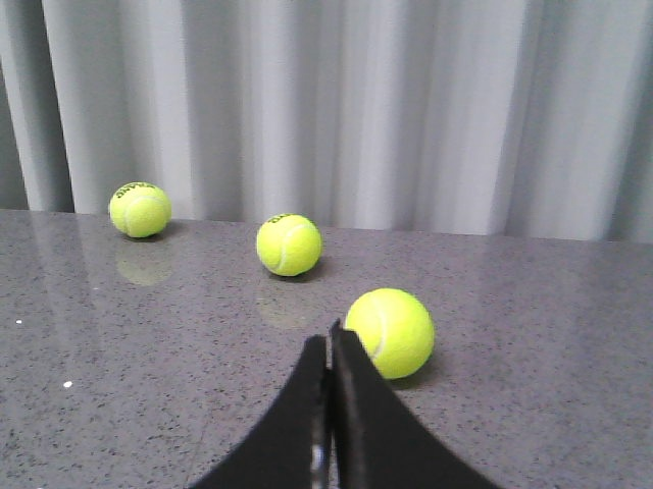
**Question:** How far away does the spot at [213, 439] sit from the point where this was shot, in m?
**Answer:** 0.322 metres.

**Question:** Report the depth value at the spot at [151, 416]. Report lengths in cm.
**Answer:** 33.9 centimetres.

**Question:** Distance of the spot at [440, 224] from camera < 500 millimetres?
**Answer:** Nope.

